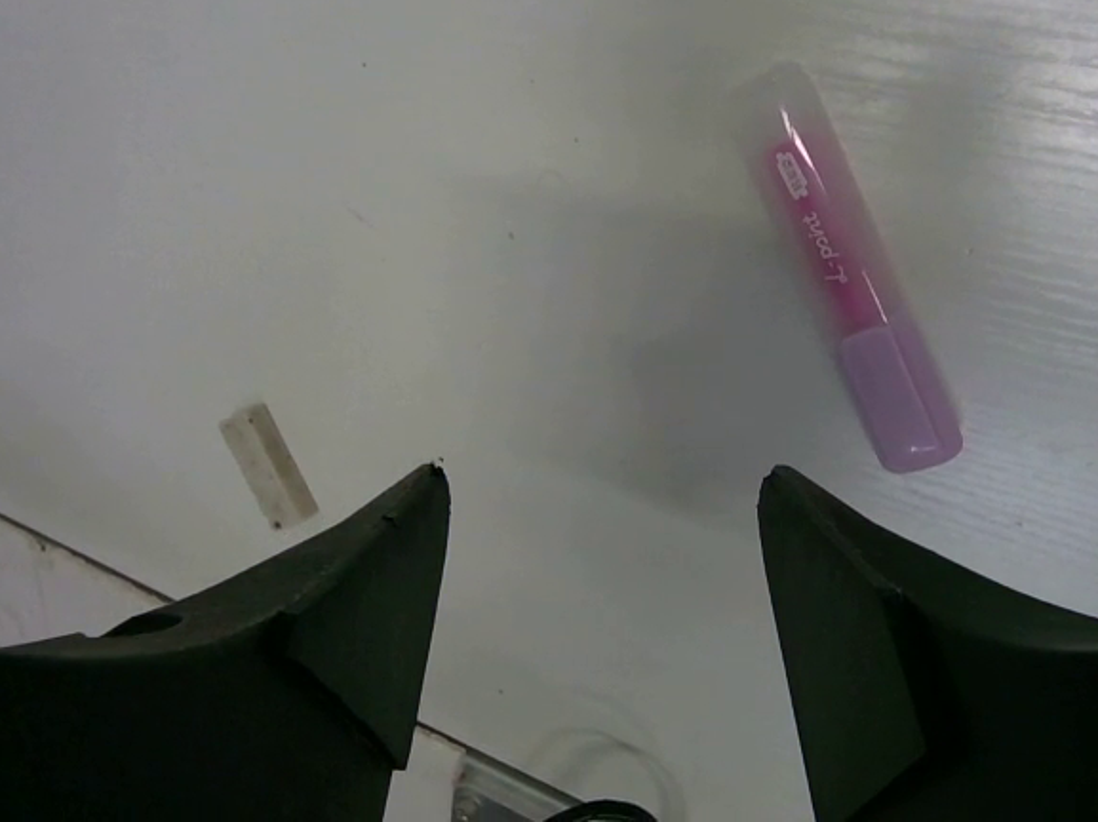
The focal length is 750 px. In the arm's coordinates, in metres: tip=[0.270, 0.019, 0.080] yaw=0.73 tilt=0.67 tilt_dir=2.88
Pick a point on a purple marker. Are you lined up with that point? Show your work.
Purple marker: at (786, 137)
Spot straight below the gripper: (729, 357)
Offset right in the image ≈ 0.015 m
Offset up in the image ≈ 0.065 m
Image right, in the arm's axes = (cos(yaw), sin(yaw)) = (cos(0.73), sin(0.73)) = (0.745, 0.667)
Image up, in the arm's axes = (-sin(yaw), cos(yaw)) = (-0.667, 0.745)
Move = offset right × image right + offset up × image up = 0.015 × (0.745, 0.667) + 0.065 × (-0.667, 0.745) = (-0.032, 0.058) m
Goal = tip + move = (0.270, 0.019) + (-0.032, 0.058) = (0.238, 0.077) m
Distance to move = √((-0.032)² + 0.058²) = 0.066 m
Lined up (within 0.02 m)? 0.066 ≥ 0.02, so no
